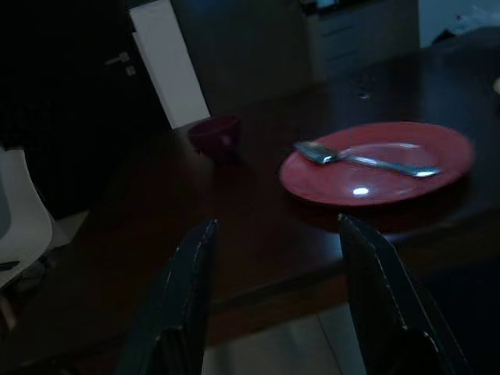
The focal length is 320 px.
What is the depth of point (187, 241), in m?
0.090
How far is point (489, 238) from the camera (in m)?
0.290
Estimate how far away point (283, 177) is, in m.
0.415
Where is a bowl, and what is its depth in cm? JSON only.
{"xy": [214, 136], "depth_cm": 54.0}
